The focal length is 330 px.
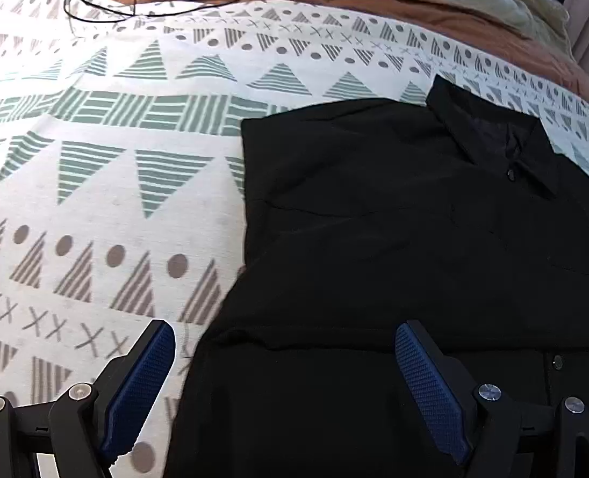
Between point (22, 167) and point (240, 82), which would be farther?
point (240, 82)

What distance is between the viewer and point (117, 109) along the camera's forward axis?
267 mm

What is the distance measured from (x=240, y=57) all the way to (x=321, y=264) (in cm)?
28.5

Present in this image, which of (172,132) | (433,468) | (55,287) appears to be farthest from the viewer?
(172,132)

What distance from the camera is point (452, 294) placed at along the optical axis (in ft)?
0.59

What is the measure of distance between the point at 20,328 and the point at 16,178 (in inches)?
5.50

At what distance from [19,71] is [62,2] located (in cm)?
16.5

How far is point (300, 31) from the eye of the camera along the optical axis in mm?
382

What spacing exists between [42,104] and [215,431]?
0.36 m

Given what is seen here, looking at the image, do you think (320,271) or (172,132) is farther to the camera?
(172,132)

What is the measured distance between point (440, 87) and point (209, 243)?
0.28 m

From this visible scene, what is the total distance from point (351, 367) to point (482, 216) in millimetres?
150

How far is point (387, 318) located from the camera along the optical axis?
0.17 meters

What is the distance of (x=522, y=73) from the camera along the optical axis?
1.455 ft

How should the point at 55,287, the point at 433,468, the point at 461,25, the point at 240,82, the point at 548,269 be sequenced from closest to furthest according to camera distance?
the point at 433,468 < the point at 55,287 < the point at 548,269 < the point at 240,82 < the point at 461,25

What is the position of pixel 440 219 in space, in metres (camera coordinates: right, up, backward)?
(0.100, 0.013, -0.209)

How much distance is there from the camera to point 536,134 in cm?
30.4

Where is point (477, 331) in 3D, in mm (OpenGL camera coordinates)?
(110, -56, -171)

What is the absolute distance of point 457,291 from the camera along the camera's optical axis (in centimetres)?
18.2

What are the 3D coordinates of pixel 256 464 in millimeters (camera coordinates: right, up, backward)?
(-17, -108, -130)

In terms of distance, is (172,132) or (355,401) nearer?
(355,401)

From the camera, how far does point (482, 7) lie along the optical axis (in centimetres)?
52.0

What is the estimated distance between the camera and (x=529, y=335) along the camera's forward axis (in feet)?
0.56
